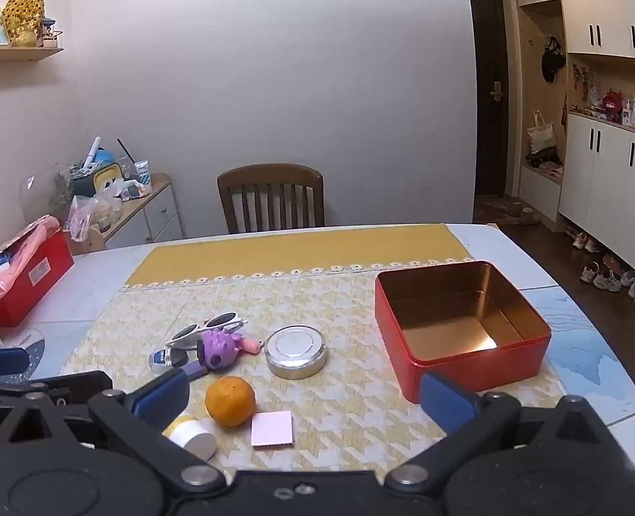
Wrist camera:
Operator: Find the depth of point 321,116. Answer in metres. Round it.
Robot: 1.27 metres.
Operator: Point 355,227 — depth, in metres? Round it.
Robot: 0.77 metres.
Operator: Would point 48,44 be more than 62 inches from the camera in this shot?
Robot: No.
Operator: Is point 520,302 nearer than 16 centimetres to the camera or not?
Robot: No.
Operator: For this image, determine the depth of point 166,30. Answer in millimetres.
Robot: 1068 millimetres.
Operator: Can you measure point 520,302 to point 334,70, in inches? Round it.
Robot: 44 inches.
